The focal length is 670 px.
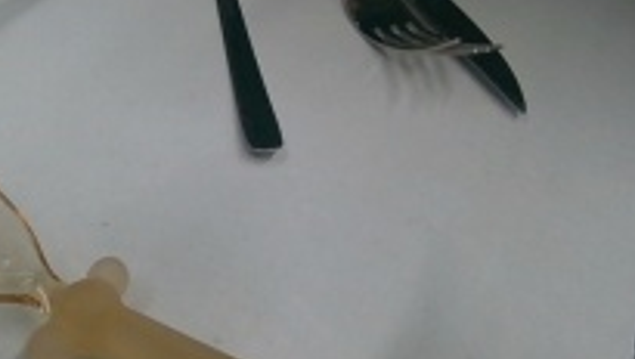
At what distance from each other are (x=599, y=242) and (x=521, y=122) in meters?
0.045

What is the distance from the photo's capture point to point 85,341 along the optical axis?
12.6cm

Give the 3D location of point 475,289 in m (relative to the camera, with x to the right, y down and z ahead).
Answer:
(0.037, 0.027, 0.166)

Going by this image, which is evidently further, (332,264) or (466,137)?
(466,137)

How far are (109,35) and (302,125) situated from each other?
6.6 centimetres

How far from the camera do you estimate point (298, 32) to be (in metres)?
0.220

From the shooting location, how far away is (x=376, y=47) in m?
0.222

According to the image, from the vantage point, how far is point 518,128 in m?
0.210

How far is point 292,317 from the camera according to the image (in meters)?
0.150

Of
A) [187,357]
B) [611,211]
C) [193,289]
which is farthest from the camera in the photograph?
[611,211]

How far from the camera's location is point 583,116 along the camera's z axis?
220 millimetres

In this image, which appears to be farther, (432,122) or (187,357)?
(432,122)

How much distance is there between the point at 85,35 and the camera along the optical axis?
0.199 m

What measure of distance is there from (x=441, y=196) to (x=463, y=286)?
0.028 metres

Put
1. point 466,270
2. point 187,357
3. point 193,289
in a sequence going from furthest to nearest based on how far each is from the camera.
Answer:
point 466,270 > point 193,289 > point 187,357

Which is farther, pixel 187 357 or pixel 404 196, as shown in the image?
pixel 404 196

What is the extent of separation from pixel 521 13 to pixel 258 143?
0.126 m

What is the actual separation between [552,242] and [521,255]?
0.43 inches

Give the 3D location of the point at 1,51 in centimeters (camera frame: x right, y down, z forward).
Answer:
(-9.2, -3.8, 18.7)

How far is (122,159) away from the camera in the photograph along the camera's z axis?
0.170 metres

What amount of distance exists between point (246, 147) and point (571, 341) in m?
0.093

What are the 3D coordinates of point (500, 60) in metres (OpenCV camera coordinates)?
(0.058, -0.038, 0.224)

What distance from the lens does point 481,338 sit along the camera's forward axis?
157mm
